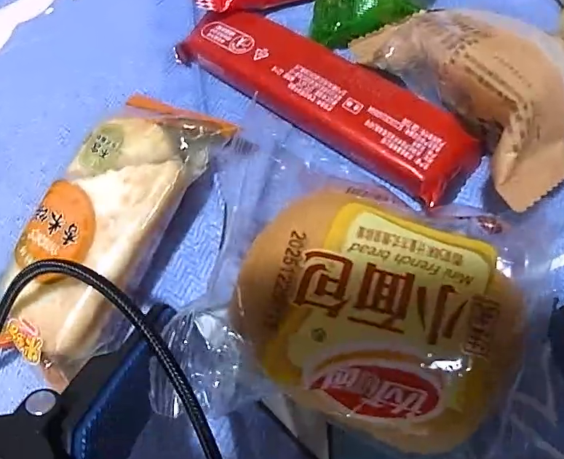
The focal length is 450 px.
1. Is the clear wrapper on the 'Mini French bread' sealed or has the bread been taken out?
Bread still inside the wrapper
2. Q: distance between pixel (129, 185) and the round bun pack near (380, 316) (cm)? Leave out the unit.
8.3
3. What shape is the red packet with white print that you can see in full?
It is a long, narrow rectangular bar.
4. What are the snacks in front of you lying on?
A light blue cloth-like surface
